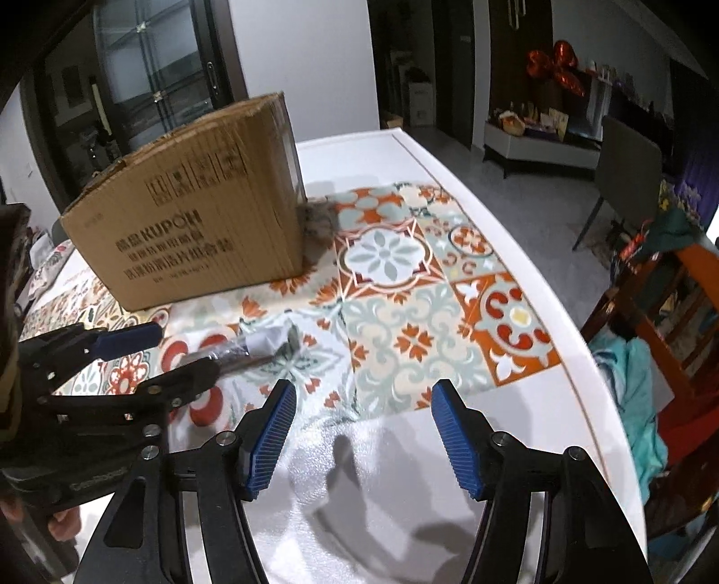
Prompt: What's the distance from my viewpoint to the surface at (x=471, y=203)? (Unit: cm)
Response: Approximately 30.0 centimetres.

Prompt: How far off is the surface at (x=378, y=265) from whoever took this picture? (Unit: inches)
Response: Somewhere near 9.7 inches.

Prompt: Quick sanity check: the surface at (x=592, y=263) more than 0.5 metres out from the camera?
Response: Yes

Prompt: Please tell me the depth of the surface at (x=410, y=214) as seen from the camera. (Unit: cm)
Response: The camera is 29.6 centimetres from the surface at (x=410, y=214).

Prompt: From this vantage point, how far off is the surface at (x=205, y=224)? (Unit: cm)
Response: Its depth is about 18.3 centimetres.

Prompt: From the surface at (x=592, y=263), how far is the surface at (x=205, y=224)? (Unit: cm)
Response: roughly 178.5 centimetres

